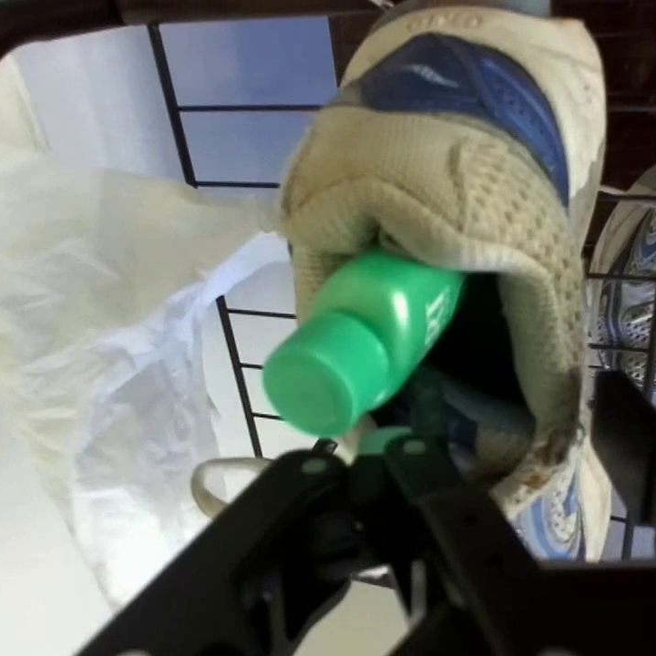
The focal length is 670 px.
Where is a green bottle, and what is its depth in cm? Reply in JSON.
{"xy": [344, 363], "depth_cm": 13.1}
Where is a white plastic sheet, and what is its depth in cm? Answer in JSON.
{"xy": [93, 256], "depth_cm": 22.3}
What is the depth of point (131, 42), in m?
0.665
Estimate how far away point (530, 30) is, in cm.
18.5
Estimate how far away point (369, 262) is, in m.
0.147
